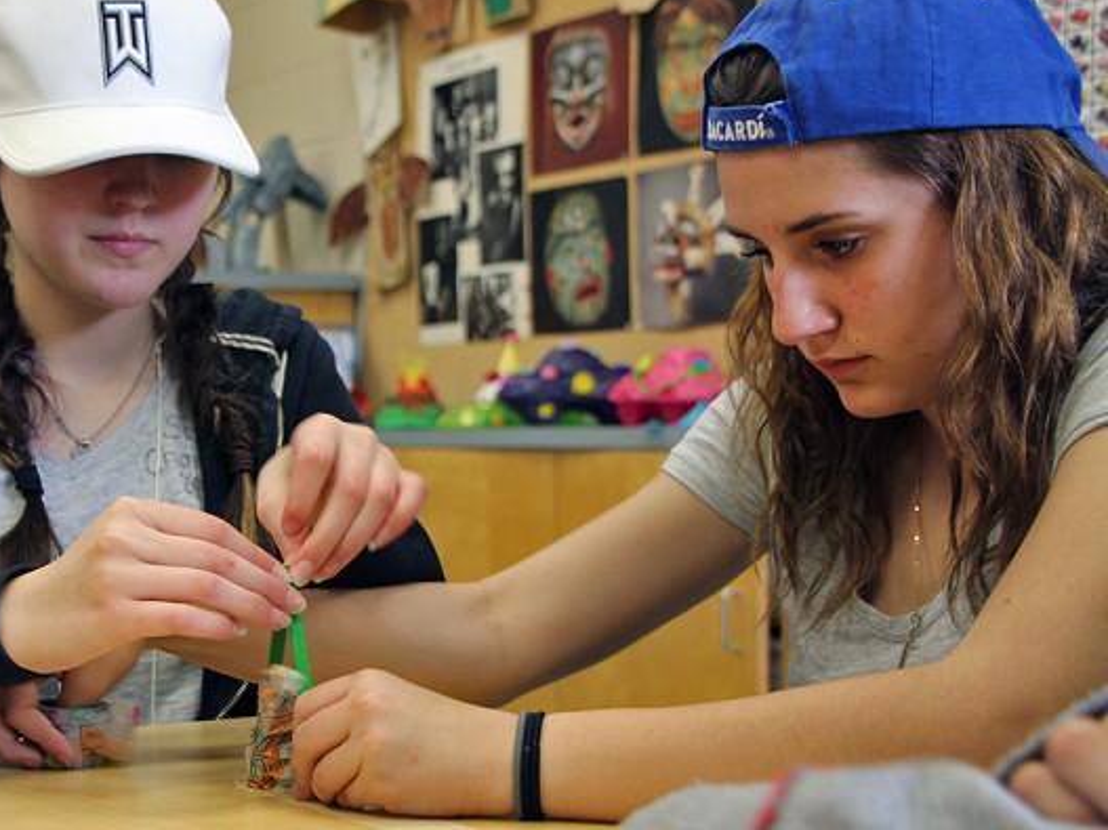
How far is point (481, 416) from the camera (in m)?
3.014
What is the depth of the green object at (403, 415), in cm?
340.8
